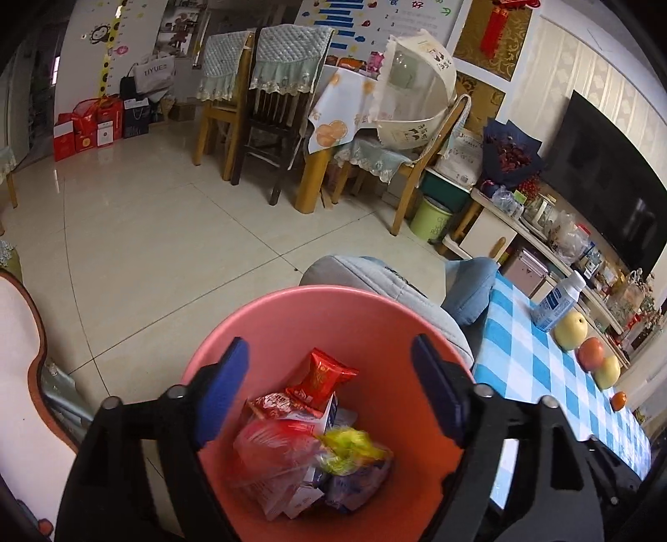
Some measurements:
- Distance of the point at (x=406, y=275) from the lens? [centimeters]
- 120 cm
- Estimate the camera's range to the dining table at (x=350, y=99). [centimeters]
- 94 cm
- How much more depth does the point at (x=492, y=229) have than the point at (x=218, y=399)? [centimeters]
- 111 cm
